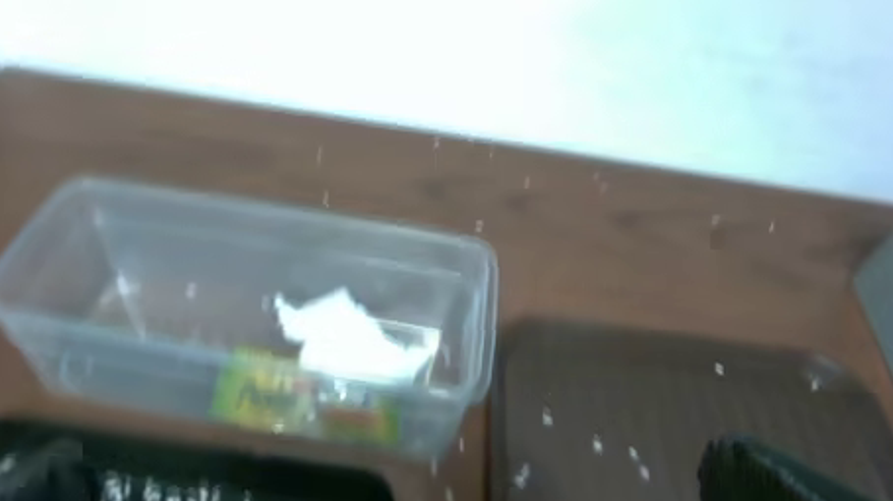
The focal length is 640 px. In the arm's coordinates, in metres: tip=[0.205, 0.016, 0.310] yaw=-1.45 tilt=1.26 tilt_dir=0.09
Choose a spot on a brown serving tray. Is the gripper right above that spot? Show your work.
Brown serving tray: at (618, 399)
Going straight down, the gripper lands: below the picture
Error right in the picture ≈ 0.196 m
Error up in the picture ≈ 0.223 m
Picture right, in the arm's axes = (cos(yaw), sin(yaw)) = (cos(-1.45), sin(-1.45)) = (0.121, -0.993)
Picture up, in the arm's axes = (-sin(yaw), cos(yaw)) = (0.993, 0.121)
Move = error right · picture right + error up · picture up = 0.196 · (0.121, -0.993) + 0.223 · (0.993, 0.121) = (0.245, -0.168) m
Target = tip + move = (0.205, 0.016) + (0.245, -0.168) = (0.450, -0.152) m
Length of the move = √(0.245² + (-0.168)²) = 0.297 m
Lined up (within 0.02 m)? 0.297 ≥ 0.02, so no
